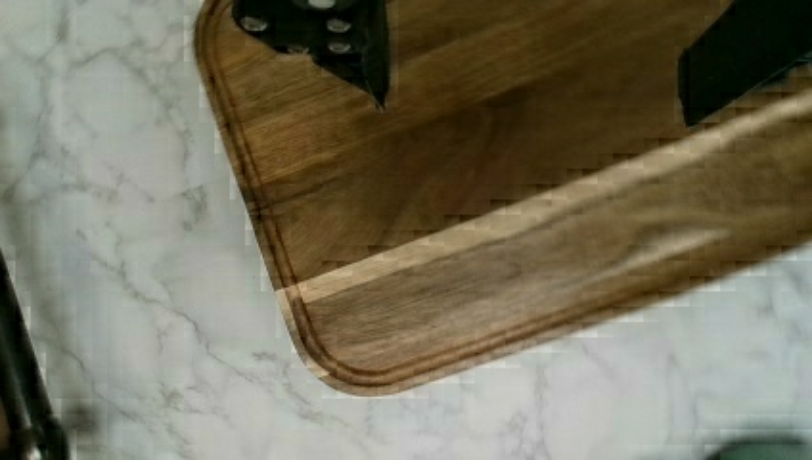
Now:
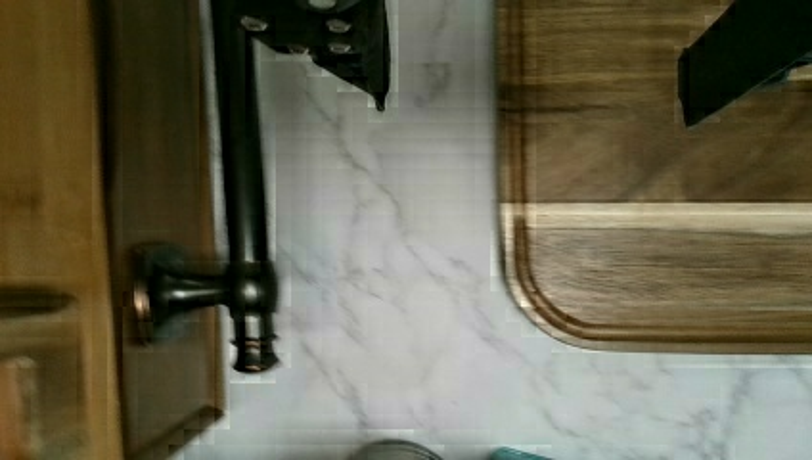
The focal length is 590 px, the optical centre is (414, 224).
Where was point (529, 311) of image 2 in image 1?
[328, 378]
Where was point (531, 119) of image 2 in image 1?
[278, 210]
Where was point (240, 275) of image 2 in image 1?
[24, 442]
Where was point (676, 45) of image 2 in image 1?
[376, 110]
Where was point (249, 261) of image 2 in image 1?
[30, 426]
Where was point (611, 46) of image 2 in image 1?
[324, 129]
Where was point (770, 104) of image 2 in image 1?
[468, 131]
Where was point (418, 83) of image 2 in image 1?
[181, 211]
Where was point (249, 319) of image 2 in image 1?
out of view
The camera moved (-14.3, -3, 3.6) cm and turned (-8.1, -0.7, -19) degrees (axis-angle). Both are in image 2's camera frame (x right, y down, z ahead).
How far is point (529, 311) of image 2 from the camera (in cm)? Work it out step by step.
Same point in image 1: (328, 378)
Lens distortion: small
Corrected for the turn = (328, 378) rotated by (8.1, 0.7, 19) degrees = (306, 259)
Disparity in x = 306 - 529 = -223 px
Pixels from centre = 306 - 414 = -108 px
Depth = (focal length × move right - pixels from centre × move ahead) / disparity = (590 × (-14.3) - (-108) × 3.6) / (-223) = (-8437 - (-388.8)) / (-223) = -8048.2 / (-223) = 36.1 cm
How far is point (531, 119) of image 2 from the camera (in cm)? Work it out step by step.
Same point in image 1: (278, 210)
Lens distortion: small
Corrected for the turn = (278, 210) rotated by (8.1, 0.7, 19) degrees = (309, 84)
Disparity in x = 309 - 531 = -222 px
Pixels from centre = 309 - 414 = -105 px
Depth = (focal length × move right - pixels from centre × move ahead) / disparity = (590 × (-14.3) - (-105) × 3.6) / (-222) = (-8437 - (-378)) / (-222) = -8059 / (-222) = 36.3 cm
